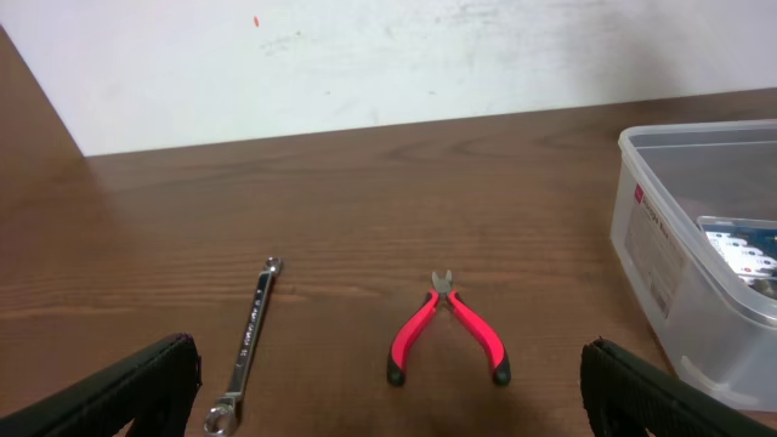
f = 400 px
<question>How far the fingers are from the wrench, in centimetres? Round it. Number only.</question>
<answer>21</answer>
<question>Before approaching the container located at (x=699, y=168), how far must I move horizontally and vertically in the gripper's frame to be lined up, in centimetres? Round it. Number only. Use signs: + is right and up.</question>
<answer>(25, -3)</answer>
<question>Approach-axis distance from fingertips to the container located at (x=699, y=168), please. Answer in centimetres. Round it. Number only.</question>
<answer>23</answer>
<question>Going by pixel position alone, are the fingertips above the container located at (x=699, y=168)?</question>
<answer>no</answer>
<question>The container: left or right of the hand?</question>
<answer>right</answer>
